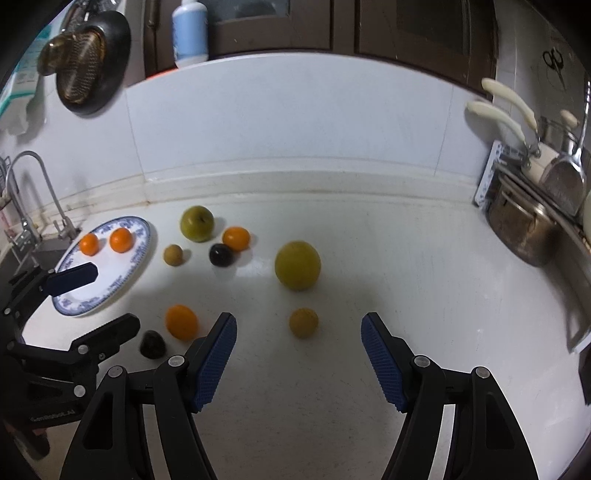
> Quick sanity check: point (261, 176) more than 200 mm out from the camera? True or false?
True.
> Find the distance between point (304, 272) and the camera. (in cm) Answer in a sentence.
In camera coordinates, point (304, 272) has a depth of 21.9 cm.
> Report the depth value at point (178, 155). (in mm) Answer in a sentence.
Point (178, 155) has a depth from the camera of 346 mm.
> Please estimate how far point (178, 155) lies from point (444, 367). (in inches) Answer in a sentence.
The distance of point (178, 155) from point (444, 367) is about 19.5 in.
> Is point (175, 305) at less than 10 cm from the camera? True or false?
False.
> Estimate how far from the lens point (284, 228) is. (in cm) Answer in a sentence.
The estimated depth of point (284, 228) from the camera is 32.1 cm.
